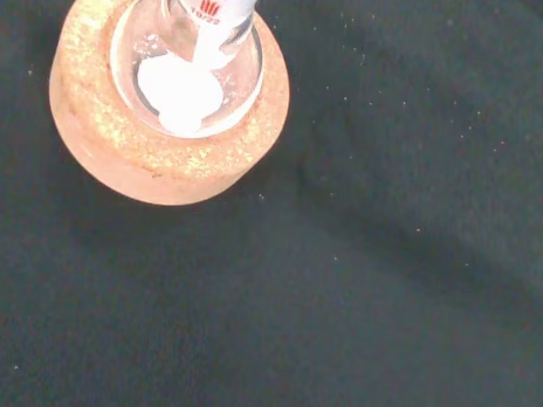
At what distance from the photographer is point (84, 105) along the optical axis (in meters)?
0.223

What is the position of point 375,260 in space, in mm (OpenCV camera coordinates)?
(42, 23, 286)

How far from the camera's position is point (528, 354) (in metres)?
0.305

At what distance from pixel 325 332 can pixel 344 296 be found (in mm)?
17

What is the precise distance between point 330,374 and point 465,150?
0.412ft

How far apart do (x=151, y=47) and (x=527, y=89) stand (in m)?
0.206

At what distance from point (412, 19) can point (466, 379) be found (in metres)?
0.164

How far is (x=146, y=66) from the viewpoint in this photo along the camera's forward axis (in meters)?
0.228

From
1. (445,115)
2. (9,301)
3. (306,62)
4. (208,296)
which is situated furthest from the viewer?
(445,115)

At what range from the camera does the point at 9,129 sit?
24.1 cm

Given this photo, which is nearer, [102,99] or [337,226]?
[102,99]

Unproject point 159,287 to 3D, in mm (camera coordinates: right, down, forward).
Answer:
(-38, 29, 246)

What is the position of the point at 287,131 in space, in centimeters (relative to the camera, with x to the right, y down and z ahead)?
(0.6, -2.9, 28.7)

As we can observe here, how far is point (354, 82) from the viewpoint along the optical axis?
0.308 m

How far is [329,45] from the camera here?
1.013ft

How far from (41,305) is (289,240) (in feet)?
0.305

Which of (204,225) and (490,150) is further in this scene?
(490,150)

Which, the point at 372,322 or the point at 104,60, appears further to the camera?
the point at 372,322

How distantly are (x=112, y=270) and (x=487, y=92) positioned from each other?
0.199m

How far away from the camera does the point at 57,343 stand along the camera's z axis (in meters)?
0.227

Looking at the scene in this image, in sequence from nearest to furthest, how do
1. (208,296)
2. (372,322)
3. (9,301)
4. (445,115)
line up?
(9,301)
(208,296)
(372,322)
(445,115)

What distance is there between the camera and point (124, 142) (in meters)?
0.224

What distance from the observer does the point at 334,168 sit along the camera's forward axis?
291 millimetres
